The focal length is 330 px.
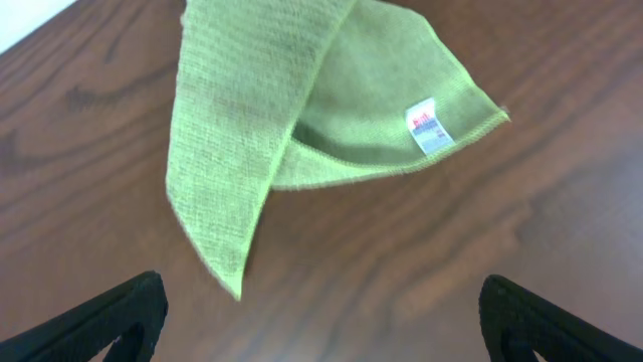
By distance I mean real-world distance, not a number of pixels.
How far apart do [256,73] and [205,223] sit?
104mm

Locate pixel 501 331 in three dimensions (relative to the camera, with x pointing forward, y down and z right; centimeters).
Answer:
(8.4, 4.0, 4.8)

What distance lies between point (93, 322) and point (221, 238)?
150 millimetres

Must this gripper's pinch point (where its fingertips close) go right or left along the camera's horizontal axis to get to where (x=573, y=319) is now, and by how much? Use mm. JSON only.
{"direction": "right", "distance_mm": 53}

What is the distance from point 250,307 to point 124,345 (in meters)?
0.153

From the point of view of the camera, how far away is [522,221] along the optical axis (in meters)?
0.217

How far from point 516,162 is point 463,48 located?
0.089m

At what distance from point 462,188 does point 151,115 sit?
0.235 meters

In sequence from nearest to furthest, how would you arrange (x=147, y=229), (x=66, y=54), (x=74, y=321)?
(x=74, y=321) → (x=147, y=229) → (x=66, y=54)

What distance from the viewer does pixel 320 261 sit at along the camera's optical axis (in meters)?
0.227

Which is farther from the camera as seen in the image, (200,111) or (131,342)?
(200,111)

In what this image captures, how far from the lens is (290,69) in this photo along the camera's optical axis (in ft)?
0.694

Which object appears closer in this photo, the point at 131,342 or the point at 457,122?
the point at 131,342

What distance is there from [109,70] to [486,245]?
1.017ft

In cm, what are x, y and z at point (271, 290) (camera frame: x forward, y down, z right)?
(22.8, 7.7, -3.3)

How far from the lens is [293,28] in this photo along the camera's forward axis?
0.213 meters

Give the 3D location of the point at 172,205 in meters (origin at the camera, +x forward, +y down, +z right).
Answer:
(0.220, 0.018, -0.099)

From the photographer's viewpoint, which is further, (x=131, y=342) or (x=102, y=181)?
(x=102, y=181)

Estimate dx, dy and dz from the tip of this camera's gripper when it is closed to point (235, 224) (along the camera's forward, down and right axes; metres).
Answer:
(0.122, -0.005, -0.055)

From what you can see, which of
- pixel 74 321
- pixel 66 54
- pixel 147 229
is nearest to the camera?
pixel 74 321

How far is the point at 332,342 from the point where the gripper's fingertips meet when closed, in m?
0.147

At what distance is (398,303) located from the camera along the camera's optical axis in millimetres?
220

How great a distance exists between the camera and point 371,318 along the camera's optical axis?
0.722 feet

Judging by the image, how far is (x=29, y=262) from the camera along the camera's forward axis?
246mm

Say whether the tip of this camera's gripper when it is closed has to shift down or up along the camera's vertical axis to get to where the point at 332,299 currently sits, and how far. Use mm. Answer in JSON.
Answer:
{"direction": "down", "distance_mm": 47}

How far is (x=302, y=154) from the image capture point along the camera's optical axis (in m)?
0.211

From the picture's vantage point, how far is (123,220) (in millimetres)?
242
